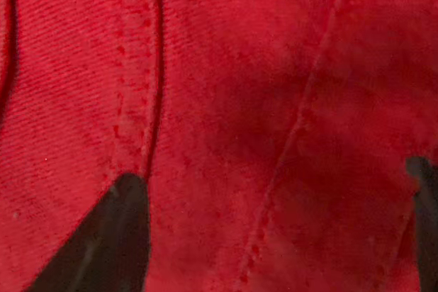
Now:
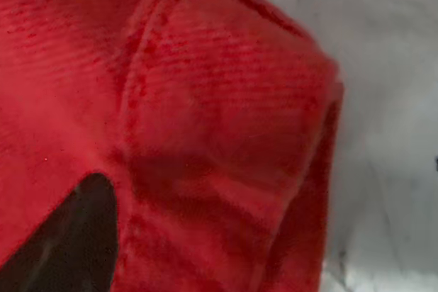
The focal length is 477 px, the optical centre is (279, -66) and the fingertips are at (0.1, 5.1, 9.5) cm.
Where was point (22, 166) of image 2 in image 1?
[204, 57]
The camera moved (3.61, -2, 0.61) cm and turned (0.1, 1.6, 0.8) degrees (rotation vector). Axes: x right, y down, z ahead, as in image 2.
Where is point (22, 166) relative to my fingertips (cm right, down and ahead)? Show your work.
Match in image 1: (204, 57)
Lens distortion: small
With the camera's turn undone = (204, 57) rotated by (-0.1, -1.6, -0.8) degrees = (192, 60)
Parallax in x = 192 − 22 = 170 px
Pixels from centre = 192 − 279 = -87 px
Depth = (focal length × move right − pixels from centre × move ahead) / parallax = (477 × 3.61 − (-87) × 0.61) / 170 = (1721.97 − (-53.07)) / 170 = 1775.04 / 170 = 10.4 cm
Right of the camera ≈ -5.6 cm
Down from the camera ≈ 4.8 cm
From the fingertips = (right, down, depth) − fingertips = (-5.6, 4.8, 10.4) − (0.1, 5.1, 9.5) = (-5.7, -0.3, 0.9) cm
Between the fingers? no
